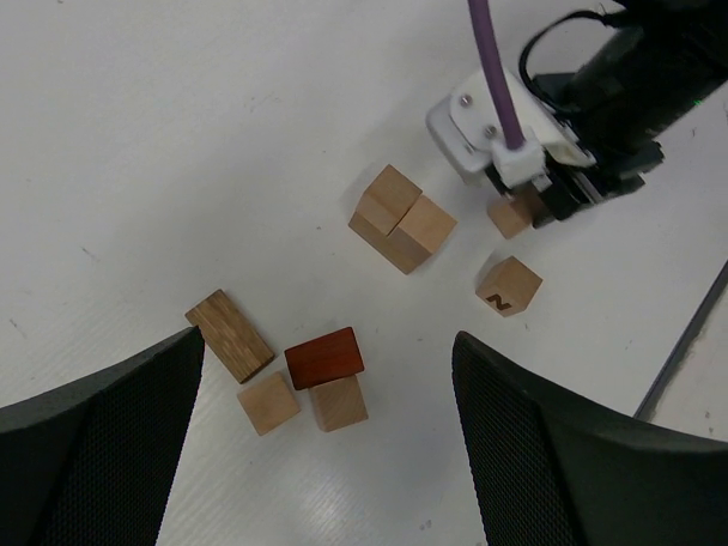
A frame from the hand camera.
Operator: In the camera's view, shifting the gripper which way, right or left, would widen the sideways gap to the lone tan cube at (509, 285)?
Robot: left
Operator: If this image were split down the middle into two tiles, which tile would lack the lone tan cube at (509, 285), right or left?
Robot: left
